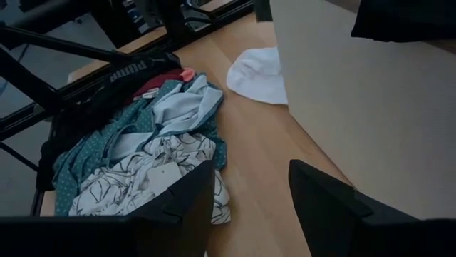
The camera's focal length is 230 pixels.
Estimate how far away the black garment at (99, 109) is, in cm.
40.9
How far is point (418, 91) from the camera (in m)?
0.124
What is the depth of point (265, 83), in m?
0.404
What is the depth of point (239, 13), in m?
0.594
